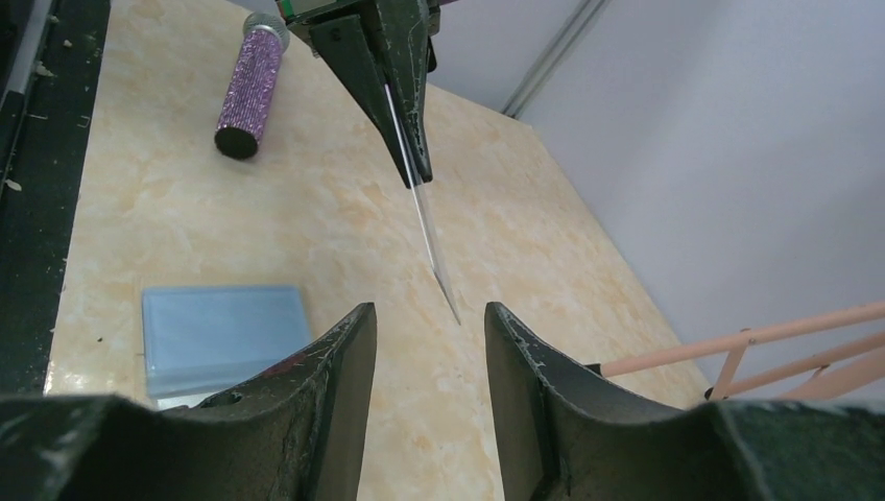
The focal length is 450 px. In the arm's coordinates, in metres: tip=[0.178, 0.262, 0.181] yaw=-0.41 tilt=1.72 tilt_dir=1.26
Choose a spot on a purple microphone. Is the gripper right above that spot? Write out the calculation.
Purple microphone: pixel (238, 133)
Where the gripper would land: (259, 498)
Offset right in the image: about -0.112 m
Offset up in the image: about 0.252 m
Image right, in the arm's axes = (cos(yaw), sin(yaw)) = (cos(-0.41), sin(-0.41)) = (0.917, -0.399)
Image up, in the arm's axes = (-sin(yaw), cos(yaw)) = (0.399, 0.917)
Move = offset right * image right + offset up * image up = -0.112 * (0.917, -0.399) + 0.252 * (0.399, 0.917) = (-0.002, 0.276) m
Goal = tip + move = (0.178, 0.262) + (-0.002, 0.276) = (0.176, 0.538) m
Distance to move = sqrt((-0.002)^2 + 0.276^2) = 0.276 m
Lined up (within 0.02 m)? 0.276 >= 0.02, so no
